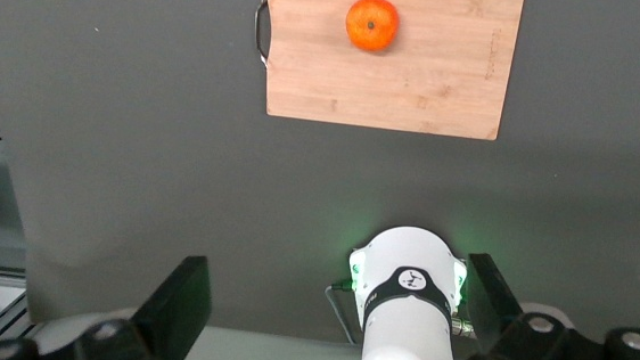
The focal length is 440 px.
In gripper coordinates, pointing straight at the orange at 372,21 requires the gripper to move up.
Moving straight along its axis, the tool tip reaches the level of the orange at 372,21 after 38 centimetres.
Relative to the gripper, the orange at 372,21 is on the right.
